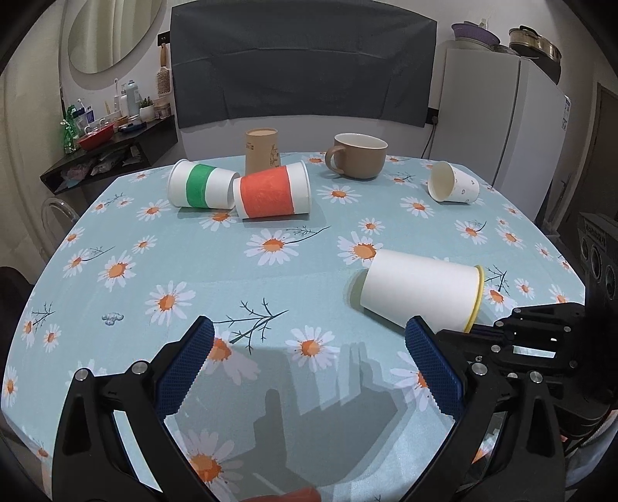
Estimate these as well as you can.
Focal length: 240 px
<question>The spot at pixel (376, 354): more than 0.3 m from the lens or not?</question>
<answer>No.</answer>
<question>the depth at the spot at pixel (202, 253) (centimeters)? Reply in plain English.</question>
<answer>From the viewpoint of this photo, the spot at pixel (202, 253) is 25.2 cm away.</answer>
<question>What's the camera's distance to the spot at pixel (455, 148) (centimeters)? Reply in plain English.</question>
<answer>The camera is separated from the spot at pixel (455, 148) by 86.4 cm.</answer>
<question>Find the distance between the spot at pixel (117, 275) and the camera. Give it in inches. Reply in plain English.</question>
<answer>Relative to the camera, the spot at pixel (117, 275) sits at a depth of 8.5 in.</answer>
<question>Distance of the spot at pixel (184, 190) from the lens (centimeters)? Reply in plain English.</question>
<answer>From the viewpoint of this photo, the spot at pixel (184, 190) is 27.9 cm away.</answer>
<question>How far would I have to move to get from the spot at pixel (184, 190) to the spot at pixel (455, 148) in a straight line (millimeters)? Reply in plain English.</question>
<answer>The distance of the spot at pixel (184, 190) from the spot at pixel (455, 148) is about 1095 mm.</answer>
